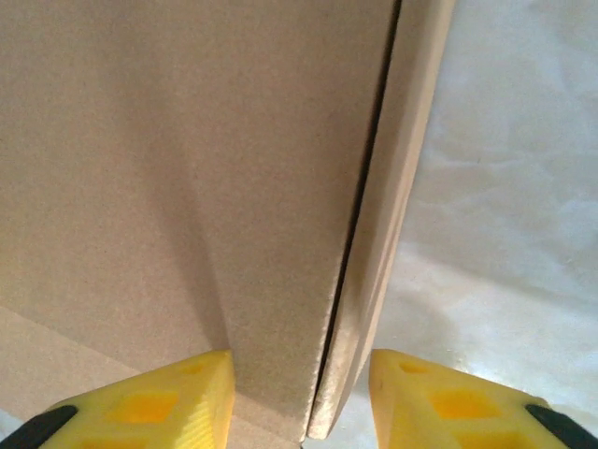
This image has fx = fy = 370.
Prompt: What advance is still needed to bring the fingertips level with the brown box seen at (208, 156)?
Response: Close to 1.3 centimeters.

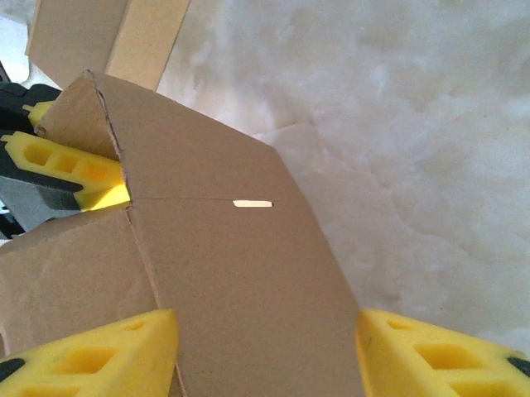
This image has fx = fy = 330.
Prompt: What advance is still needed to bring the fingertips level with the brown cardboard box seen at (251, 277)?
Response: Close to 3.5 centimeters.

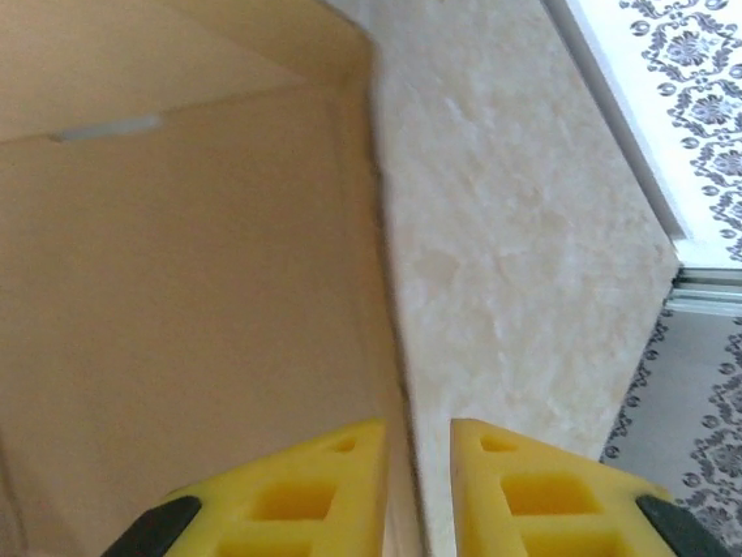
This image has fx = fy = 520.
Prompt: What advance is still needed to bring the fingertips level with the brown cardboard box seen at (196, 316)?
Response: Close to 12.8 centimeters.

